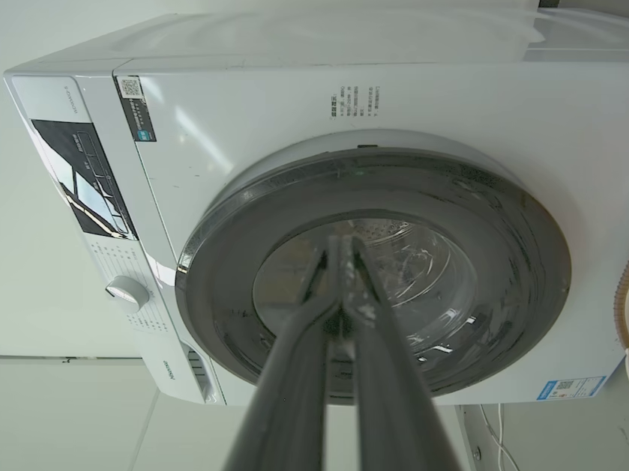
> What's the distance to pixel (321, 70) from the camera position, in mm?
336mm
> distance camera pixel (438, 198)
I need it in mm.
363mm
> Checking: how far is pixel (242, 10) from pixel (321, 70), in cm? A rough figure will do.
63cm
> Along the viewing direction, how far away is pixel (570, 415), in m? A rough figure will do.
0.81m
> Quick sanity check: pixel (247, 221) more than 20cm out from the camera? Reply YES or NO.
YES
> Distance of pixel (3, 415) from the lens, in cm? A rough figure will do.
136cm
